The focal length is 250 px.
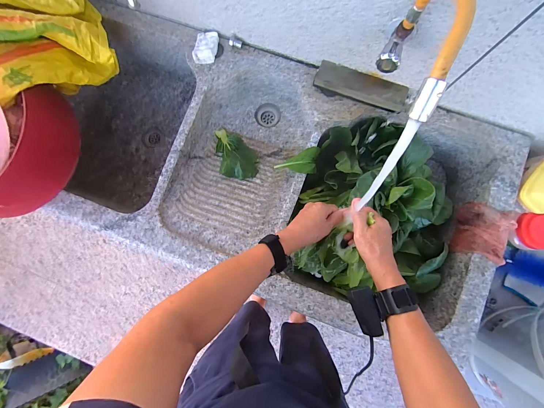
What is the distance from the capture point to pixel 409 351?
1.080 ft

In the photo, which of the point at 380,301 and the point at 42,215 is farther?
the point at 42,215

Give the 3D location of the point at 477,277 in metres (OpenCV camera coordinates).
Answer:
(0.427, 0.153, 0.515)

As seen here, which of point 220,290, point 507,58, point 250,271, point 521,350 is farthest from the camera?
point 521,350

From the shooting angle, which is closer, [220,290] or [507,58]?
[220,290]

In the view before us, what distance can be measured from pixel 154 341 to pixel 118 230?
0.40 metres

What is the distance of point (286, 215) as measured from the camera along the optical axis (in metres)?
0.57

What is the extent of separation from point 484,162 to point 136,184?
93.2 centimetres

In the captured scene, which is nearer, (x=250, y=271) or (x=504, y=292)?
(x=250, y=271)

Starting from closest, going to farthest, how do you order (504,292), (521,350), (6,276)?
(521,350)
(504,292)
(6,276)

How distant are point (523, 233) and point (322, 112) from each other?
20.36 inches

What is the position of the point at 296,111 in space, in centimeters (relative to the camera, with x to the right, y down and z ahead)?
(6.6, -24.6, 66.2)

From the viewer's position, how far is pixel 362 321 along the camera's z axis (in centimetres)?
37.4

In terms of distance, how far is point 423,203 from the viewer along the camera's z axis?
518mm

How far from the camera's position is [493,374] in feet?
1.85

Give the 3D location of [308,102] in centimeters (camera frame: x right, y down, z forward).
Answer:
(8.4, -23.6, 57.7)

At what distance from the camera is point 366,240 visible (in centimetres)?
41.1

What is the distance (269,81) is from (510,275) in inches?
31.43

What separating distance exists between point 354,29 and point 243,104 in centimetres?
32.5

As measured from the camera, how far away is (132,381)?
0.691 feet

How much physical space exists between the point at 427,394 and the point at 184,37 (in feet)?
2.67

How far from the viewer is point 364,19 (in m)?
0.43

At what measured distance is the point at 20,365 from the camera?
1.37 m
